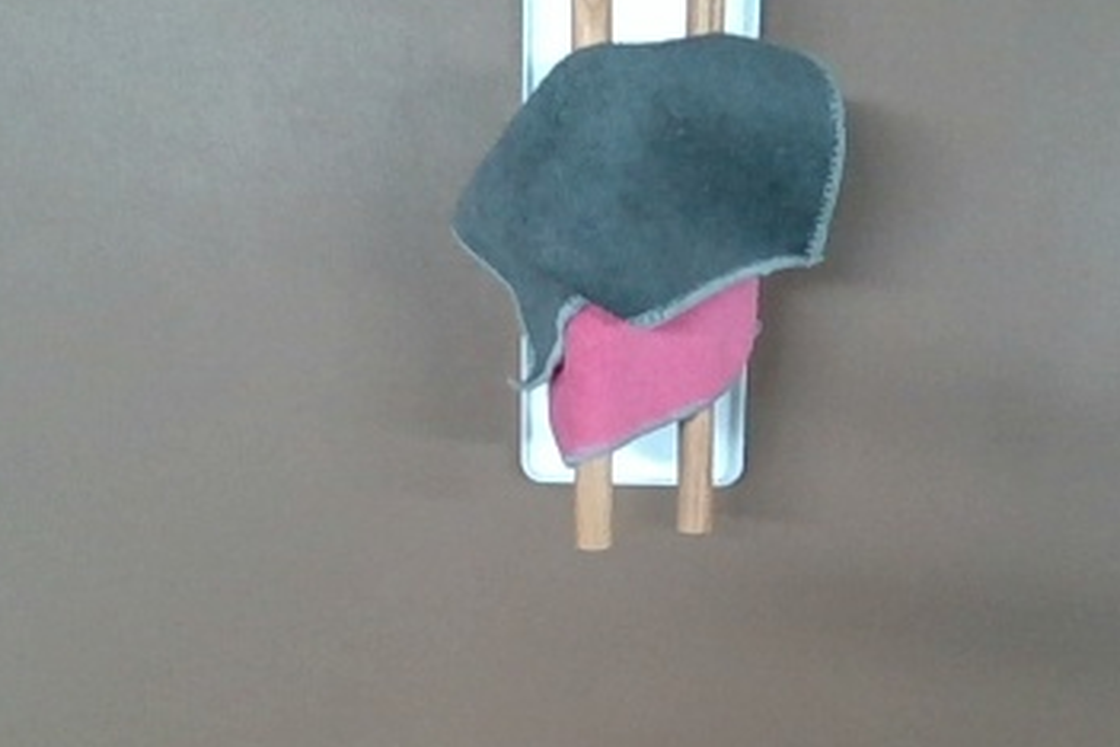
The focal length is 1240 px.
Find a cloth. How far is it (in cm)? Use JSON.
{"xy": [668, 170], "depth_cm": 44.3}
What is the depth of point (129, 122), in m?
0.566
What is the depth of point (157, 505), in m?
0.605
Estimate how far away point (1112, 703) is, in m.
0.623
